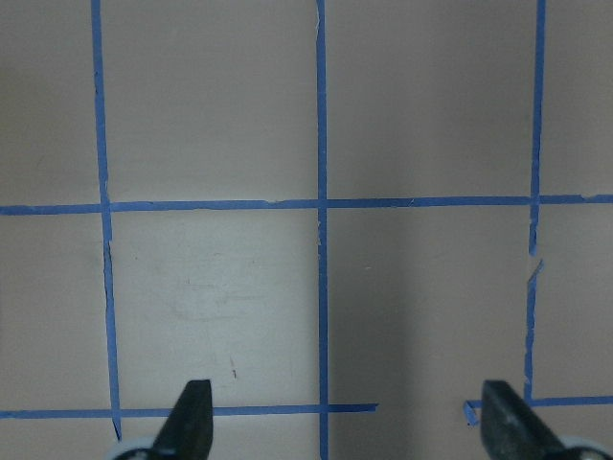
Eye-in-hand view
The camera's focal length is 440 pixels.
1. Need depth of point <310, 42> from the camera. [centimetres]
Roughly 48.0 centimetres.
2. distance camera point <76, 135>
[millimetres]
Estimated at 483 millimetres.
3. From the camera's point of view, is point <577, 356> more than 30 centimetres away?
yes
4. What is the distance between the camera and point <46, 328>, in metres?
About 0.501 metres.
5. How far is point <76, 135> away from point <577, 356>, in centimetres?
roughly 62.1 centimetres
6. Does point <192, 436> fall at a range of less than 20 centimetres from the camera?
yes
